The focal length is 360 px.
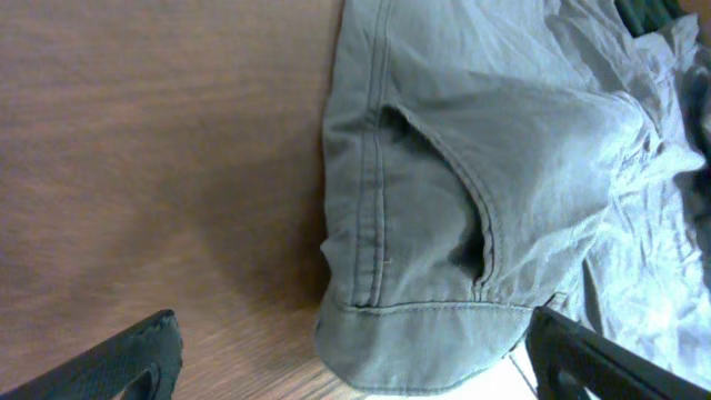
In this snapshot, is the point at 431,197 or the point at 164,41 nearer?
the point at 431,197

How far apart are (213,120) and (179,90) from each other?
2.1 cm

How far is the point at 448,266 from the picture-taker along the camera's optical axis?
0.140 metres

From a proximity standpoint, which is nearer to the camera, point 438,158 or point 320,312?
point 320,312

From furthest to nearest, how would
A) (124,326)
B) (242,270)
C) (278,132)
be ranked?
(278,132)
(242,270)
(124,326)

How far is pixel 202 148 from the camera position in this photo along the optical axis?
172mm

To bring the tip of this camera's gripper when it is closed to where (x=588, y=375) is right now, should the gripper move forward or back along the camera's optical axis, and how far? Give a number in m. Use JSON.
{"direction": "back", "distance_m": 0.024}

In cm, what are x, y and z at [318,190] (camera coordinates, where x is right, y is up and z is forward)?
(-2.1, 0.6, 19.5)

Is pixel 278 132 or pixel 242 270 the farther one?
pixel 278 132

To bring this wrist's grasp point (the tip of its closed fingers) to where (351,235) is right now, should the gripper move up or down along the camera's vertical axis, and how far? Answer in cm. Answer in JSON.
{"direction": "up", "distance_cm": 2.0}

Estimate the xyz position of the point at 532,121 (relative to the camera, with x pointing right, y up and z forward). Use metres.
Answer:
(0.094, 0.043, 0.192)

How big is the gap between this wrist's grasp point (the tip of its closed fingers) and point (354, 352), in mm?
43

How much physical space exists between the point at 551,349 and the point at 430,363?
0.064 m

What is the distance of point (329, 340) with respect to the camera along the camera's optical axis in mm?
136

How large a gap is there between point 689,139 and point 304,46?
44.5cm

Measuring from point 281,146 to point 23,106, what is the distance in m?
0.106

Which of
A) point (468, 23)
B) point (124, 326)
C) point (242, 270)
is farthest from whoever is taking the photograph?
point (468, 23)

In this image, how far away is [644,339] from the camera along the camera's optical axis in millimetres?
283

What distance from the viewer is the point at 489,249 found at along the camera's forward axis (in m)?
0.142

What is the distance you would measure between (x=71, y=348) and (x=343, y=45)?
213 mm

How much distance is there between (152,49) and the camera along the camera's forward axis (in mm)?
176

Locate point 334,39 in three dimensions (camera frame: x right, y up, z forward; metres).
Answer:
(-0.014, 0.106, 0.237)

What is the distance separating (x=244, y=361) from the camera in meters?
0.151

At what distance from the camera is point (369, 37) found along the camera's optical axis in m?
0.253

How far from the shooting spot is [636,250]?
321 mm

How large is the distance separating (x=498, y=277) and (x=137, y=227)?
0.150 meters

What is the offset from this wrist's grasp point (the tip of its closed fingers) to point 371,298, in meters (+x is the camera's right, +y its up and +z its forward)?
(0.006, -0.002, 0.035)
